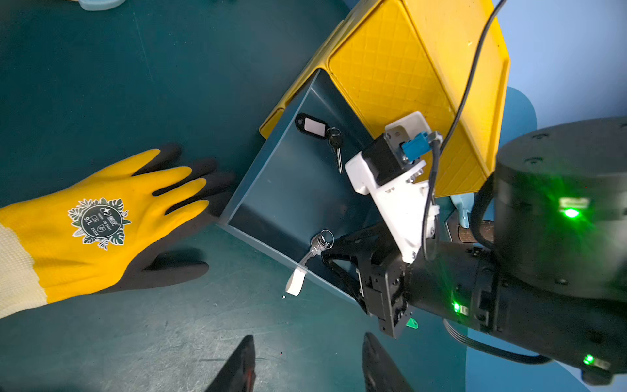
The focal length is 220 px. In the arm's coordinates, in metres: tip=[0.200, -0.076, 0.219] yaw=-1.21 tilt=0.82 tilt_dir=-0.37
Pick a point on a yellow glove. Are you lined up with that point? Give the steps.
Yellow glove: pixel (102, 217)
Going straight down, the gripper lands at: (208, 270)
Error right in the picture ~ -0.095 m
Error up in the picture ~ 0.055 m
Picture right, in the arm's axes = (cos(yaw), sin(yaw)) = (cos(-1.21), sin(-1.21)) = (0.353, -0.936)
Picture up, in the arm's axes = (-sin(yaw), cos(yaw)) = (0.936, 0.353)
Move = error right * picture right + error up * picture up = -0.095 * (0.353, -0.936) + 0.055 * (0.936, 0.353) = (0.018, 0.108) m
Target = tip + move = (0.200, -0.076) + (0.018, 0.108) = (0.218, 0.032) m
Length of the move = sqrt(0.018**2 + 0.108**2) = 0.109 m
Lined up (within 0.02 m)? 0.109 >= 0.02, so no
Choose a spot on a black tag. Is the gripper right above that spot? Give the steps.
Black tag: pixel (310, 123)
Going straight down, the gripper lands at: (208, 270)
Error right in the picture ~ 0.077 m
Error up in the picture ~ 0.153 m
Picture right, in the arm's axes = (cos(yaw), sin(yaw)) = (cos(-1.21), sin(-1.21)) = (0.353, -0.936)
Picture up, in the arm's axes = (-sin(yaw), cos(yaw)) = (0.936, 0.353)
Move = error right * picture right + error up * picture up = 0.077 * (0.353, -0.936) + 0.153 * (0.936, 0.353) = (0.170, -0.018) m
Target = tip + move = (0.200, -0.076) + (0.170, -0.018) = (0.370, -0.094) m
Length of the move = sqrt(0.170**2 + (-0.018)**2) = 0.171 m
Lined up (within 0.02 m)? 0.171 >= 0.02, so no
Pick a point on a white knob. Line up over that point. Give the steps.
White knob: pixel (296, 281)
Going straight down, the gripper lands at: (208, 270)
Error right in the picture ~ 0.074 m
Error up in the picture ~ -0.008 m
Picture right, in the arm's axes = (cos(yaw), sin(yaw)) = (cos(-1.21), sin(-1.21)) = (0.353, -0.936)
Picture up, in the arm's axes = (-sin(yaw), cos(yaw)) = (0.936, 0.353)
Move = error right * picture right + error up * picture up = 0.074 * (0.353, -0.936) + (-0.008) * (0.936, 0.353) = (0.019, -0.072) m
Target = tip + move = (0.200, -0.076) + (0.019, -0.072) = (0.219, -0.148) m
Length of the move = sqrt(0.019**2 + (-0.072)**2) = 0.074 m
Already lined up (within 0.02 m)? 0.074 >= 0.02, so no
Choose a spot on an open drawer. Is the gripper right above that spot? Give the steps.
Open drawer: pixel (282, 189)
Going straight down, the gripper lands at: (208, 270)
Error right in the picture ~ 0.052 m
Error up in the picture ~ 0.084 m
Picture right, in the arm's axes = (cos(yaw), sin(yaw)) = (cos(-1.21), sin(-1.21)) = (0.353, -0.936)
Picture up, in the arm's axes = (-sin(yaw), cos(yaw)) = (0.936, 0.353)
Move = error right * picture right + error up * picture up = 0.052 * (0.353, -0.936) + 0.084 * (0.936, 0.353) = (0.097, -0.019) m
Target = tip + move = (0.200, -0.076) + (0.097, -0.019) = (0.297, -0.095) m
Length of the move = sqrt(0.097**2 + (-0.019)**2) = 0.099 m
Lined up (within 0.02 m)? 0.099 >= 0.02, so no
